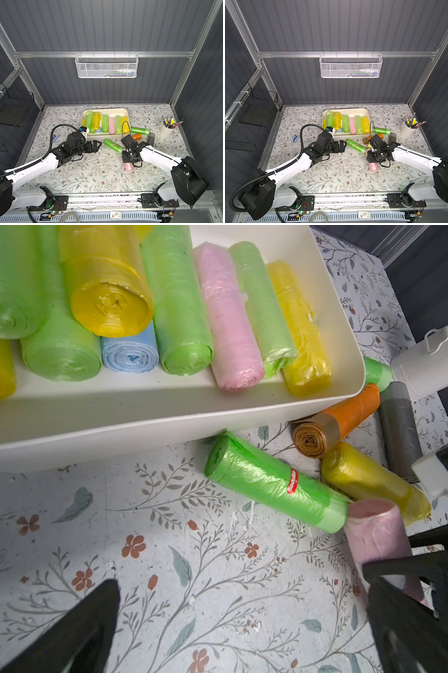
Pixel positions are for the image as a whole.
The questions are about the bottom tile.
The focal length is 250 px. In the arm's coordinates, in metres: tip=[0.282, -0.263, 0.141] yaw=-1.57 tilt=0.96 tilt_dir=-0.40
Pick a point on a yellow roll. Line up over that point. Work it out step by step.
Yellow roll: at (367, 477)
Where the gripper would land: (164, 574)
Error right in the picture ≈ 0.205 m
Error up in the picture ≈ 0.089 m
Picture right, in the arm's axes = (cos(yaw), sin(yaw)) = (cos(-1.57), sin(-1.57)) = (0.001, -1.000)
Picture up, in the arm's axes = (-sin(yaw), cos(yaw)) = (1.000, 0.001)
Move = error right × picture right + error up × picture up = 0.205 × (0.001, -1.000) + 0.089 × (1.000, 0.001) = (0.089, -0.205) m
Target = tip + move = (0.282, -0.263) + (0.089, -0.205) = (0.371, -0.468) m
Distance to move = √(0.089² + (-0.205)²) = 0.223 m
Lined up before moving (within 0.02 m)? 0.223 ≥ 0.02, so no
